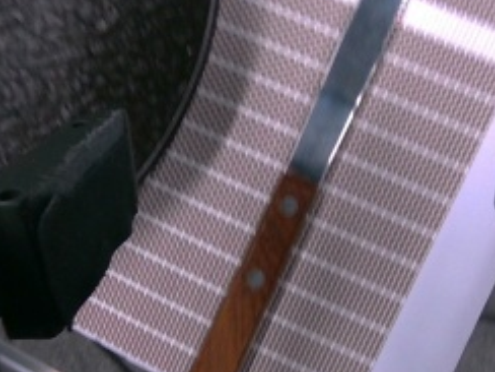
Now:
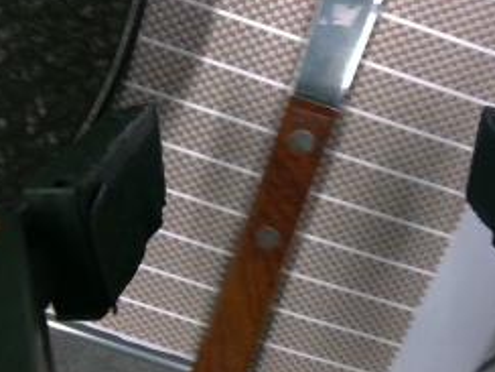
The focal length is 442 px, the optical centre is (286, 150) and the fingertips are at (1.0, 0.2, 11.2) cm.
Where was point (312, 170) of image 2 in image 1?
[294, 230]
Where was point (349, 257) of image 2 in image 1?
[323, 309]
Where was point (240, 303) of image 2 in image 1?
[227, 334]
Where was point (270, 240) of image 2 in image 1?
[257, 281]
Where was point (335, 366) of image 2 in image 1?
out of view
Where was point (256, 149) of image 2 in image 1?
[254, 212]
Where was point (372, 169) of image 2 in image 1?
[344, 239]
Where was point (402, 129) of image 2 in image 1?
[370, 210]
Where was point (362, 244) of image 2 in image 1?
[333, 300]
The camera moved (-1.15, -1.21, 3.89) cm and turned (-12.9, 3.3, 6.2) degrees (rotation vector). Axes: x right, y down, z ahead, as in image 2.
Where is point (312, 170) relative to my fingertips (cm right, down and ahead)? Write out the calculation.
In image 1: (294, 230)
Lens distortion: small
With the camera's turn undone = (294, 230) rotated by (12.9, -3.3, -6.2) degrees = (272, 130)
Parallax in x = 272 - 312 = -40 px
Pixels from centre = 272 - 286 = -14 px
Depth = (focal length * move right - pixels from centre * move ahead) / parallax = (442 * (-1.15) - (-14) * 3.89) / (-40) = (-508.3 - (-54.46)) / (-40) = -453.84 / (-40) = 11.3 cm
Right of the camera = (x - centre x) * depth / focal length = (312 - 286) * 11.3 / 442 = 0.7 cm
Down from the camera = (y - centre y) * depth / focal length = (170 - 150) * 11.3 / 442 = 0.5 cm
From the fingertips = (right, down, depth) - fingertips = (0.7, 0.5, 11.3) - (1.0, 0.2, 11.2) = (-0.3, 0.3, 0.1) cm
Between the fingers? yes
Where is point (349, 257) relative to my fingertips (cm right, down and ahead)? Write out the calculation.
In image 1: (323, 309)
Lens distortion: small
With the camera's turn undone = (323, 309) rotated by (12.9, -3.3, -6.2) degrees = (307, 200)
Parallax in y = 200 - 257 = -57 px
Pixels from centre = 200 - 150 = 50 px
Depth = (focal length * move down - pixels from centre * move ahead) / parallax = (442 * (-1.21) - 50 * 3.89) / (-57) = (-534.82 - 194.5) / (-57) = -729.32 / (-57) = 12.8 cm
Right of the camera = (x - centre x) * depth / focal length = (349 - 286) * 12.8 / 442 = 1.8 cm
Down from the camera = (y - centre y) * depth / focal length = (257 - 150) * 12.8 / 442 = 3.1 cm
From the fingertips = (right, down, depth) - fingertips = (1.8, 3.1, 12.8) - (1.0, 0.2, 11.2) = (0.8, 2.9, 1.6) cm
Between the fingers? no
